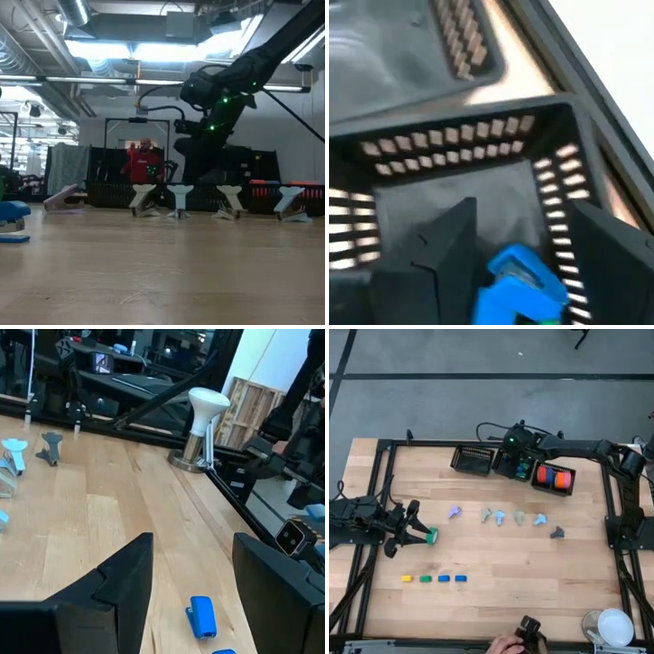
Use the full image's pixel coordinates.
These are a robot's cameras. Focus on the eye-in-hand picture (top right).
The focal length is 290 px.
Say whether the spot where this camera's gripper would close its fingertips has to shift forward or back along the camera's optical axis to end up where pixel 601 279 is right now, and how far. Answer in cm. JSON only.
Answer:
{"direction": "back", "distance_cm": 2.9}

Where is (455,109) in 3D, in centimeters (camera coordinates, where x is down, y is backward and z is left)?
(-2.1, -11.8, 1.4)

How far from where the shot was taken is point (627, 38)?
8.13 inches

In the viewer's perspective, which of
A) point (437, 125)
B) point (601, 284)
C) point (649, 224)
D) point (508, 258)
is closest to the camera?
point (601, 284)

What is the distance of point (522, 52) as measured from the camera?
0.607 feet

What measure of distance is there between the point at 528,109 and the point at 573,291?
90mm

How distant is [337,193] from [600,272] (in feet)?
0.339

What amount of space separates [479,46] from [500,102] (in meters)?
0.035

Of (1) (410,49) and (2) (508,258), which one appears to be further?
(1) (410,49)

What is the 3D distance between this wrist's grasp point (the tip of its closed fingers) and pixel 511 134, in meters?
0.044

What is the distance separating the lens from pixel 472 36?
142mm

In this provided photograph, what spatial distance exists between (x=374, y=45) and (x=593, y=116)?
0.435ft

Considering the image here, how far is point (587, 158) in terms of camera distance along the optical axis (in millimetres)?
122

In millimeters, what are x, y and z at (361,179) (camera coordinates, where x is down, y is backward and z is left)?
(8, -136, 60)

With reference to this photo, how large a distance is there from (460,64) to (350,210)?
0.313ft

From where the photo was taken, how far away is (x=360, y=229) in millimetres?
129

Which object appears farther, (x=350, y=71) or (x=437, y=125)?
(x=350, y=71)

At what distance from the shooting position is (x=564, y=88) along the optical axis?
0.170 m

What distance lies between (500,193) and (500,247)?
0.029 meters

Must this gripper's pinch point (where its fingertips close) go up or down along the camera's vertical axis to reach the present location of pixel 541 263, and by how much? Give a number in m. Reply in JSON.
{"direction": "down", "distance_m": 0.031}

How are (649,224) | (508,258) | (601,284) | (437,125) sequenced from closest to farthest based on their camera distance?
(601,284), (437,125), (508,258), (649,224)

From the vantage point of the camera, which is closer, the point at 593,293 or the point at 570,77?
the point at 593,293

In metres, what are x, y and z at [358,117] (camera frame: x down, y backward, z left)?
(-0.018, -0.114, 0.051)

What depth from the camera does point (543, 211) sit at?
16.2cm

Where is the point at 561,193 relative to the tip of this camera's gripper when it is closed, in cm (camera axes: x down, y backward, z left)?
(-0.3, -3.4, -2.1)

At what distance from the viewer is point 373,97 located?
0.165 meters

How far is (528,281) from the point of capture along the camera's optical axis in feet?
0.447
